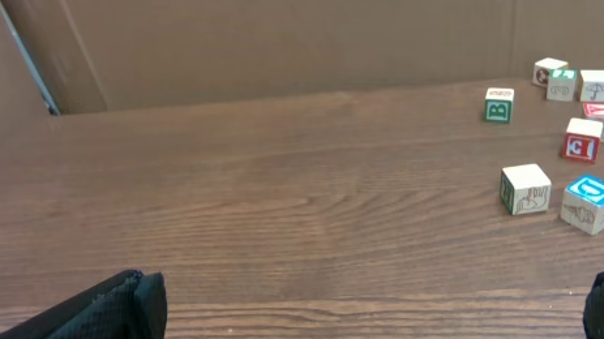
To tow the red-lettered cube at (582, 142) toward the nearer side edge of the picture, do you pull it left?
no
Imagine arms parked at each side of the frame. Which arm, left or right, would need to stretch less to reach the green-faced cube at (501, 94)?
right
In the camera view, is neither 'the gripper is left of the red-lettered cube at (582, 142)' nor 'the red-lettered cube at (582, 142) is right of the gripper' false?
yes
